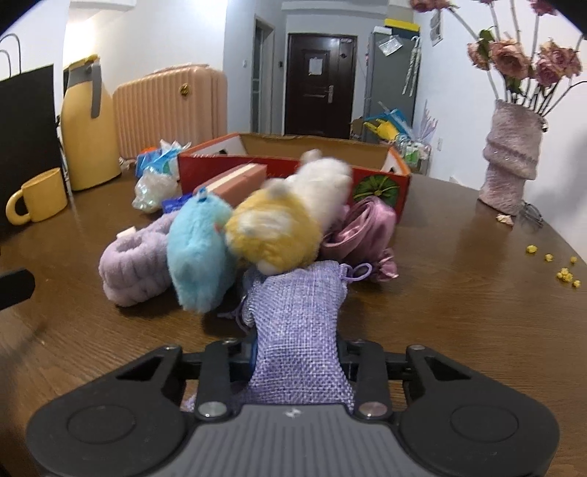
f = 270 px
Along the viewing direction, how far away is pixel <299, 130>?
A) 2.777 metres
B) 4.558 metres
B)
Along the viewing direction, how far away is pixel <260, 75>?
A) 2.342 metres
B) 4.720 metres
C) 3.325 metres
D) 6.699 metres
C)
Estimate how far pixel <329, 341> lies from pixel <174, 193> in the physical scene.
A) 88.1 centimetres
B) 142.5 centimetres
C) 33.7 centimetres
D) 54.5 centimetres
C)
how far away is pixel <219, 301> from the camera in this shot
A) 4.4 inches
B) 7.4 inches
B)
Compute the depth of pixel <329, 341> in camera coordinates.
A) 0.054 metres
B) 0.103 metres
B)
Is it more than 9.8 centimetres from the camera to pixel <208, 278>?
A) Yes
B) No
A)
